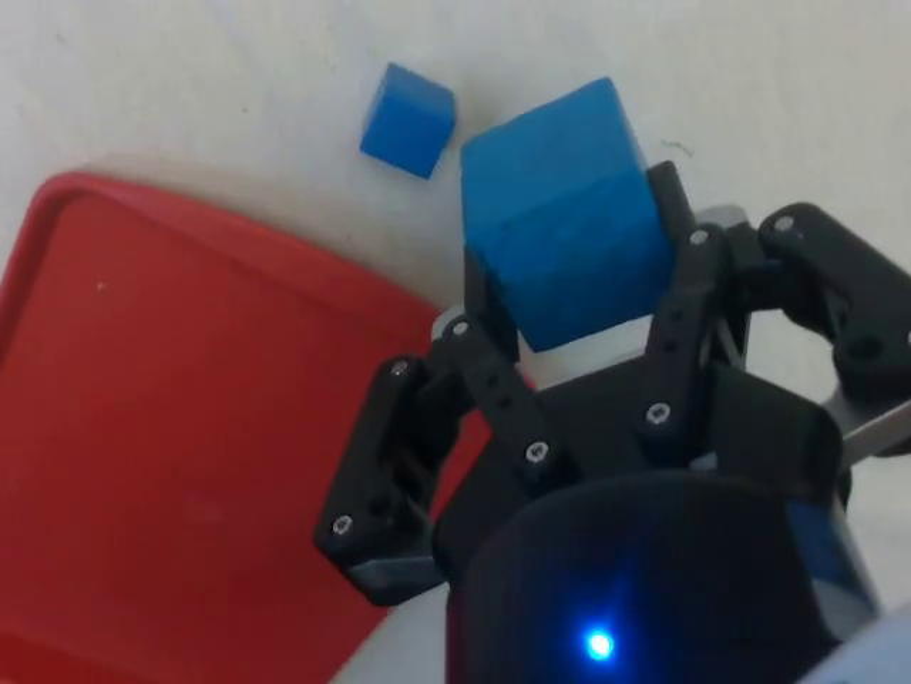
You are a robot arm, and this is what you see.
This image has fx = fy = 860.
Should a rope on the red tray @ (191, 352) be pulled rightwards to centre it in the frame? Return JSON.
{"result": "yes"}
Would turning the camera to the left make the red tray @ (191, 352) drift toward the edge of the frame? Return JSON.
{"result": "no"}
